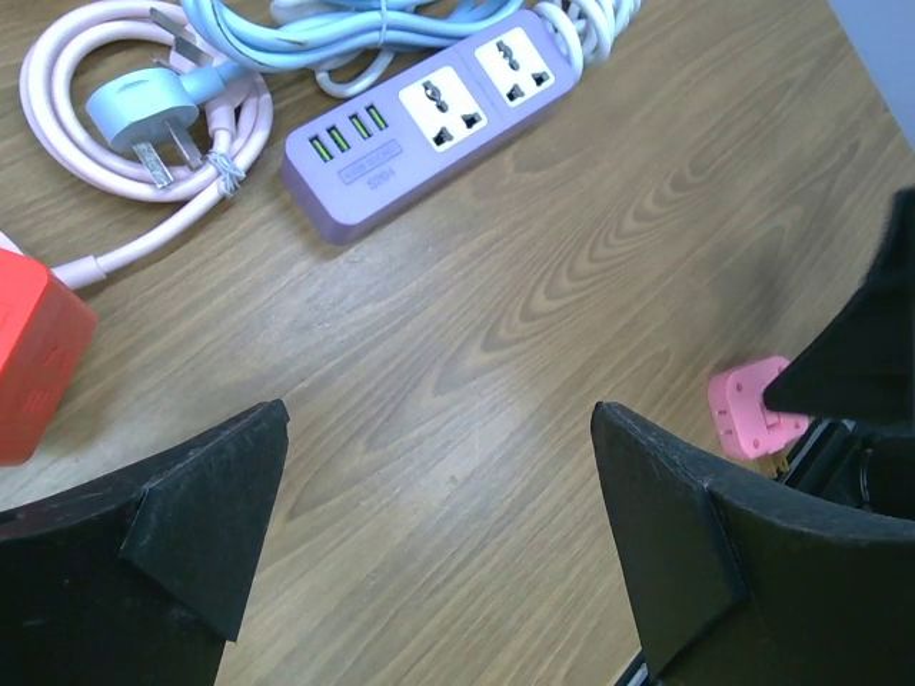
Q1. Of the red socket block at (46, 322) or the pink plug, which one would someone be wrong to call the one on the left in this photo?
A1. The pink plug.

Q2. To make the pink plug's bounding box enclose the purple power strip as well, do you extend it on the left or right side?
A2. Left.

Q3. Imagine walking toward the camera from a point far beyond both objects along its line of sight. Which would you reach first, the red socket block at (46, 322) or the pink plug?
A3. The pink plug.

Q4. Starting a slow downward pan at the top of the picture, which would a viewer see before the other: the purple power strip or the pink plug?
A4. The purple power strip.

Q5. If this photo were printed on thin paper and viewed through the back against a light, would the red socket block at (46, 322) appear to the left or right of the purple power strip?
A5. Right.

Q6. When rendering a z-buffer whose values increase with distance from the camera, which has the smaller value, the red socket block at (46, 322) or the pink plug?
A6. The red socket block.

